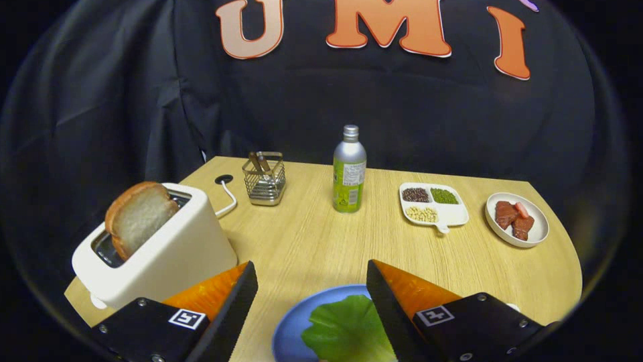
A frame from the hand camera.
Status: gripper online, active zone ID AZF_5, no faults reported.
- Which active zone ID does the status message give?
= AZF_5
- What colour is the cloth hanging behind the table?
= The cloth is very dark, close to black.
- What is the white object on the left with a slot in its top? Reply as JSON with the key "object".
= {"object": "toaster"}
- Any idea how far the silver-and-green bottle located at 350,171 is from the white toaster located at 166,255 in cm? Leave out the unit.
= 32.2
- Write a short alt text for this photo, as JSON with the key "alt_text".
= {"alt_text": "A gripper over a wooden table set with food, dishes and kitchen items, in front of a dark cloth with large letters on it."}
- From the camera's viewpoint, is the green leaf located at 350,335 closer in than the wooden table located at 306,241? (Y/N)
= Y
